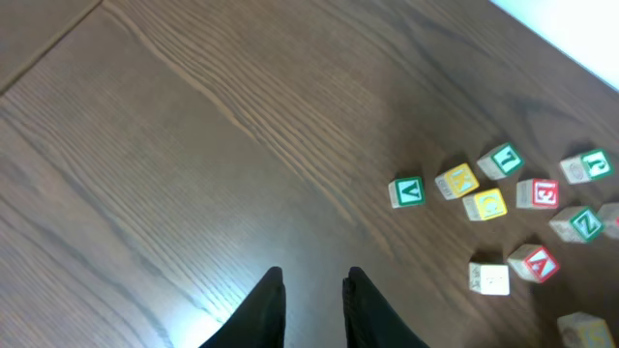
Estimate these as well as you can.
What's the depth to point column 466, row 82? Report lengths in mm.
Point column 466, row 82 sits about 402 mm away.
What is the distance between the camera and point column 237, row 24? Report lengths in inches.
Estimated at 16.5 in.
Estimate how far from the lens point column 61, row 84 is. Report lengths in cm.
It's roughly 40.7 cm from the lens.
